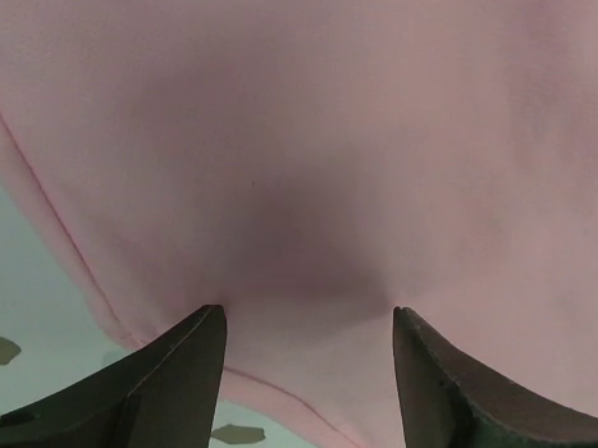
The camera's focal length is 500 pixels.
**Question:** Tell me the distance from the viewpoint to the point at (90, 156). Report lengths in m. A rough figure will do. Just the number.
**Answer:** 0.13

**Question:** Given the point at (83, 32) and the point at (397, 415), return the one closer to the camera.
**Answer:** point at (83, 32)

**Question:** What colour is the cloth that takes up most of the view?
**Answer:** The cloth is a soft, dusty pink.

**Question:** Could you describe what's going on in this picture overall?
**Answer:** A soft piece of cloth with a stitched-looking border fills most of the view, lying over a pale surface marked with dark oval shapes. Two dark gripper fingers reach in from the bottom corners, one on each side. The cloth looks mostly smooth, with a few soft shadows across it.

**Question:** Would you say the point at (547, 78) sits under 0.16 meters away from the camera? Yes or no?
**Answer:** yes

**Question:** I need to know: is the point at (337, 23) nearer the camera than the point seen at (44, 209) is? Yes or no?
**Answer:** yes

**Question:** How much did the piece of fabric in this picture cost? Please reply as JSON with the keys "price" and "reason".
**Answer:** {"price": null, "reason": "The photo doesn't show what the fabric cost, so I can't tell."}

